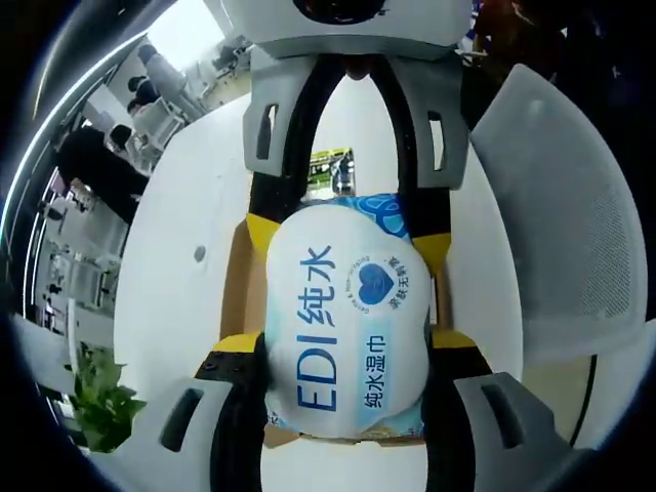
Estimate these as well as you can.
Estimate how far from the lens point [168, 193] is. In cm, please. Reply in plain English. 57.3 cm.
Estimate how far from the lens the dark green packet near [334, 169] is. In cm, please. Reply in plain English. 40.2 cm.
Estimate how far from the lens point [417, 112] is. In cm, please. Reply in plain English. 7.3 cm.
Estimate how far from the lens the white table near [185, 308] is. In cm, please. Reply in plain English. 37.4 cm.
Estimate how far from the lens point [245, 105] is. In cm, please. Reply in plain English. 65.4 cm.
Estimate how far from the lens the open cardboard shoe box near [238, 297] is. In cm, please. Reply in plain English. 32.2 cm.
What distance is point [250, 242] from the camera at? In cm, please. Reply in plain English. The camera is 36.4 cm from point [250, 242].
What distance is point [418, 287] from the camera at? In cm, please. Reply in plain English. Close to 8.3 cm.
